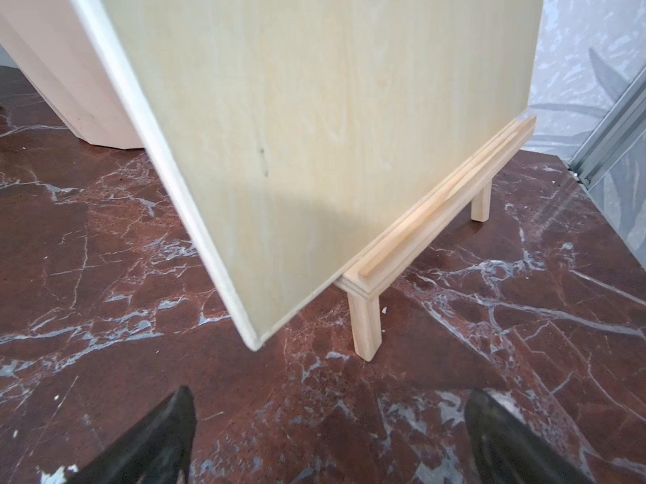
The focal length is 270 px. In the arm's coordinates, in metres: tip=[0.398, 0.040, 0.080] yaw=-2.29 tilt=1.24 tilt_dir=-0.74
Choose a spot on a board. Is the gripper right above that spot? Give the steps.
Board: pixel (308, 111)
Going straight down, the gripper lands at: (318, 444)
Offset right in the picture ~ -0.013 m
Offset up in the picture ~ 0.055 m
Picture right, in the arm's axes = (cos(yaw), sin(yaw)) = (cos(-2.29), sin(-2.29)) = (-0.659, -0.752)
Picture up, in the arm's axes = (-sin(yaw), cos(yaw)) = (0.752, -0.659)
Move = offset right * picture right + offset up * picture up = -0.013 * (-0.659, -0.752) + 0.055 * (0.752, -0.659) = (0.050, -0.026) m
New position = tip + move = (0.398, 0.040) + (0.050, -0.026) = (0.448, 0.014) m
Distance to move = sqrt(0.050**2 + (-0.026)**2) = 0.056 m
Lined up (within 0.02 m)? 0.056 >= 0.02, so no
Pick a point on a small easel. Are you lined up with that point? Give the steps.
Small easel: pixel (466, 185)
Going straight down, the gripper lands at: (318, 444)
Offset right in the picture ~ 0.079 m
Offset up in the picture ~ 0.106 m
Picture right, in the arm's axes = (cos(yaw), sin(yaw)) = (cos(-2.29), sin(-2.29)) = (-0.659, -0.752)
Picture up, in the arm's axes = (-sin(yaw), cos(yaw)) = (0.752, -0.659)
Move = offset right * picture right + offset up * picture up = 0.079 * (-0.659, -0.752) + 0.106 * (0.752, -0.659) = (0.028, -0.129) m
New position = tip + move = (0.398, 0.040) + (0.028, -0.129) = (0.426, -0.089) m
Distance to move = sqrt(0.028**2 + (-0.129)**2) = 0.132 m
Lined up (within 0.02 m)? 0.132 >= 0.02, so no
